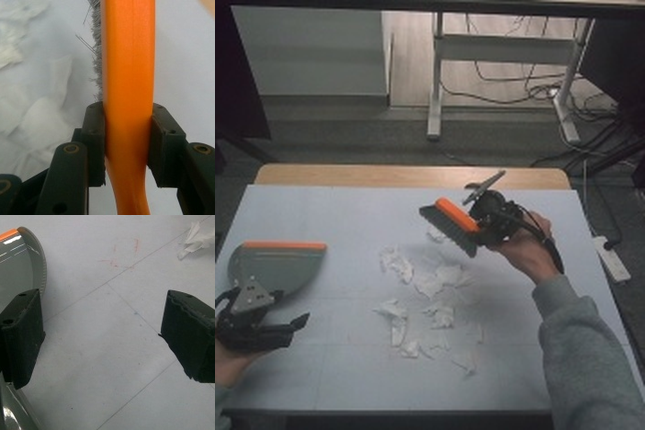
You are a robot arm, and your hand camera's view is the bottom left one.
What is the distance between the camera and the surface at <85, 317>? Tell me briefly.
The camera depth at the surface at <85, 317> is 175 mm.
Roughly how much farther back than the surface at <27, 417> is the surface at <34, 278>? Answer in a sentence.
Subtracting the depth of the surface at <27, 417> from that of the surface at <34, 278> gives 56 mm.
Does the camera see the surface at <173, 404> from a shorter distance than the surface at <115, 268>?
Yes.
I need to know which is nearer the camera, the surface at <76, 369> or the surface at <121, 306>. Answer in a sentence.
Comparing the surface at <76, 369> with the surface at <121, 306>, the nearer to the camera is the surface at <76, 369>.
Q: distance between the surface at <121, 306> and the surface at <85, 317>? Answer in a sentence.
The surface at <85, 317> lies at a distance from the surface at <121, 306> of about 34 mm.
